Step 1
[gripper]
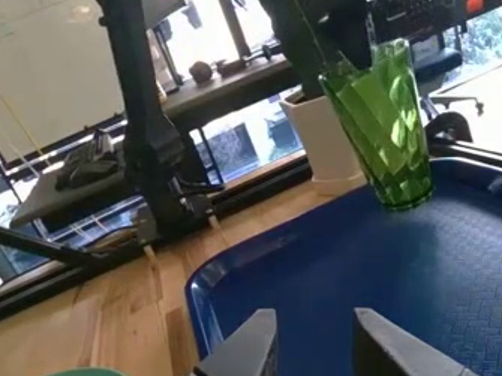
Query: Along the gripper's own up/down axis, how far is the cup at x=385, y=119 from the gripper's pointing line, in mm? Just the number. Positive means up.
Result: 3
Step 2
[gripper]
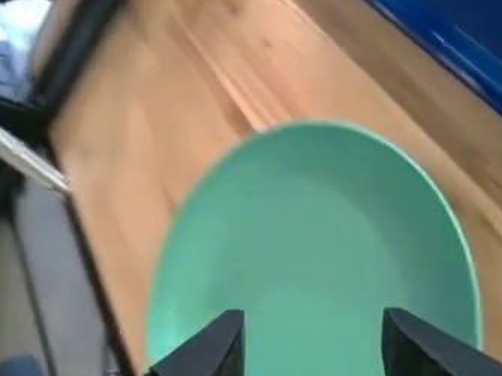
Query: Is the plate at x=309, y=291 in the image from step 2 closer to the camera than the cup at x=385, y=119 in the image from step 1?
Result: Yes
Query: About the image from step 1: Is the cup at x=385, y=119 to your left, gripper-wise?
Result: No
